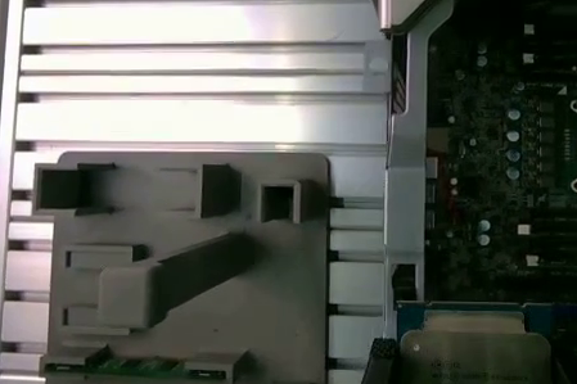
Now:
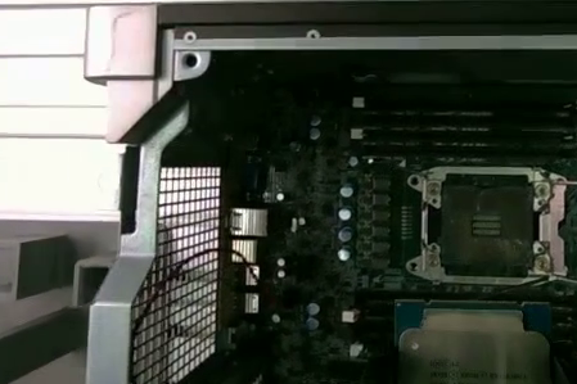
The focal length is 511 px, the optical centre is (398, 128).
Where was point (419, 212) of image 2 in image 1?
out of view
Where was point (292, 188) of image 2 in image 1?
[458, 113]
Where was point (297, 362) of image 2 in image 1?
[465, 278]
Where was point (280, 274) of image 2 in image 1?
[454, 192]
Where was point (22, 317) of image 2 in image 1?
[194, 241]
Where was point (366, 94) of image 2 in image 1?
[536, 22]
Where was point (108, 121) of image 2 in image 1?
[387, 9]
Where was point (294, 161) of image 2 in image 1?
[459, 88]
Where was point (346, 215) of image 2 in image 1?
[514, 136]
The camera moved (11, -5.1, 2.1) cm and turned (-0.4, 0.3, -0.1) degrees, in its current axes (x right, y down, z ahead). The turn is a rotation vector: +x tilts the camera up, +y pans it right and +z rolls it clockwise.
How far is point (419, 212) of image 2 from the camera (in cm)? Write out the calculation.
In image 1: out of view, so can't triangulate
Estimated depth ≈ 32.3 cm
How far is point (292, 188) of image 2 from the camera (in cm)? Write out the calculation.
In image 1: (458, 113)
Lens distortion: small
Without the rotation = (458, 113) rotated by (0.4, -0.3, 0.1) degrees = (455, 110)
Disparity in x = 455 − 292 = 163 px
Pixels from centre = 455 − 398 = 57 px
Depth = (focal length × move right − pixels from centre × move ahead) / disparity = (511 × 11 − 57 × 2.1) / 163 = (5621 − 119.7) / 163 = 5501.3 / 163 = 33.8 cm
